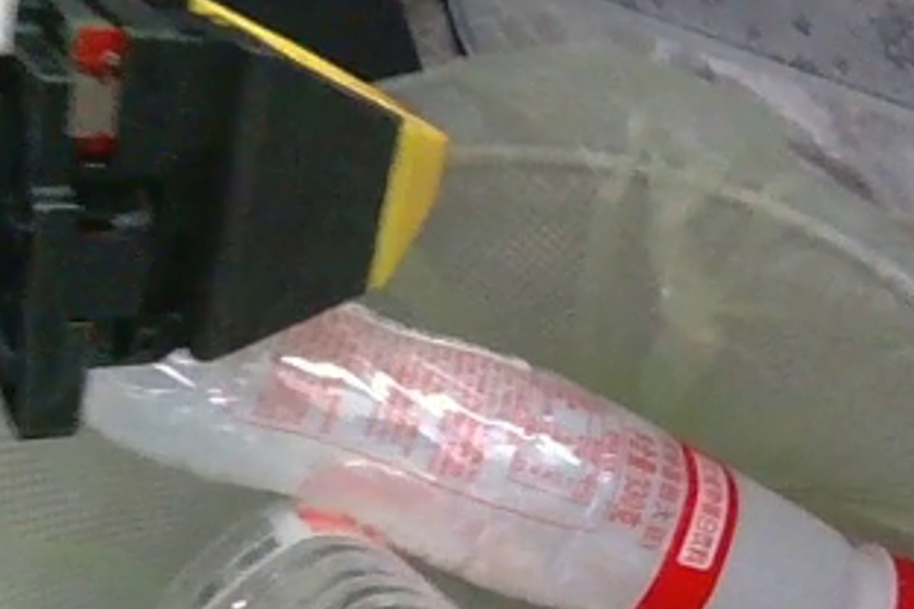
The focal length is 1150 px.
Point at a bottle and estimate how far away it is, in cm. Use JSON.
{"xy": [487, 464], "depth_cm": 24.2}
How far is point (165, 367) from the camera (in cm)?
23.6
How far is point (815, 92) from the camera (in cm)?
62.3
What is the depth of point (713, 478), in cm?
25.5
